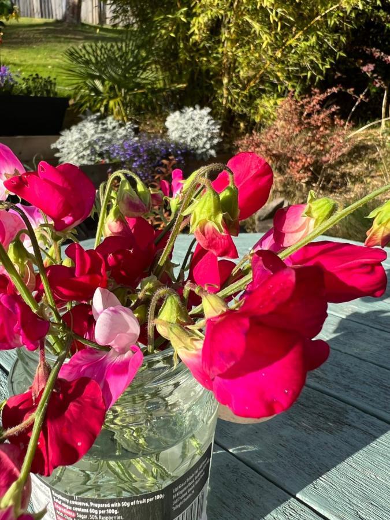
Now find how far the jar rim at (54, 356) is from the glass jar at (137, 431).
Best guess: 5.2 centimeters.
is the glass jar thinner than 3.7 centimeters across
No.
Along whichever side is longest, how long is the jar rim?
My estimate is 5.8 centimeters.
